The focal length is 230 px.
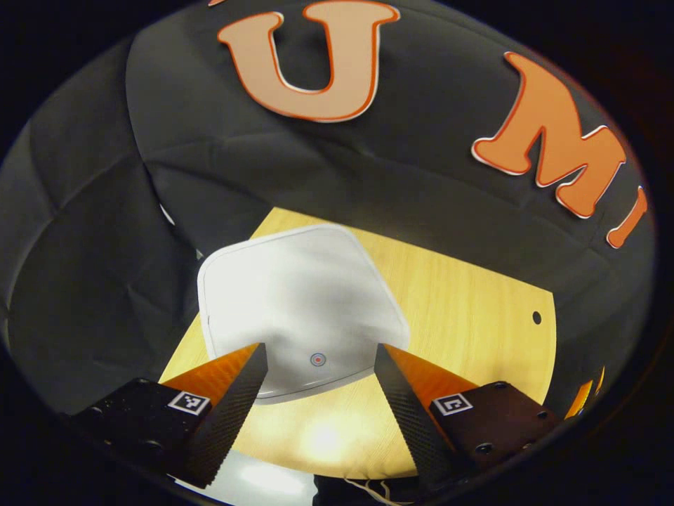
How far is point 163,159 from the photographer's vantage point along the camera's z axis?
449 mm

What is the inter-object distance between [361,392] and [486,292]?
1.745 feet

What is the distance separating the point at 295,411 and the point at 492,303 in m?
0.675

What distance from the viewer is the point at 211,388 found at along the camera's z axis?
7.6 cm

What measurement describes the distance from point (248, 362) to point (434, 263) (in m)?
0.675

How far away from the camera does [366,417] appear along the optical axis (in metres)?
0.369

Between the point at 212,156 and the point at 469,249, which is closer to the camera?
the point at 212,156

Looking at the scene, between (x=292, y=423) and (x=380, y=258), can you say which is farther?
(x=380, y=258)

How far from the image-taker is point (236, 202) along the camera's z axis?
2.260ft

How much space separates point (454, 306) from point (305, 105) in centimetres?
68.9

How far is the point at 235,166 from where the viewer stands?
53.8 cm

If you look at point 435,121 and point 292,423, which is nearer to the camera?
point 435,121

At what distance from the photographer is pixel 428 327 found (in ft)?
1.797

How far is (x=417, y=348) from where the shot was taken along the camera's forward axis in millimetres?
510

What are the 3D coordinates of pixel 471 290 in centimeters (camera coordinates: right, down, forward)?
(43.7, 13.3, 62.5)

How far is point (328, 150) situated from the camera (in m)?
0.443

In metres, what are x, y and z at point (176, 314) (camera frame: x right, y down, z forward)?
(-0.640, 0.281, 0.704)

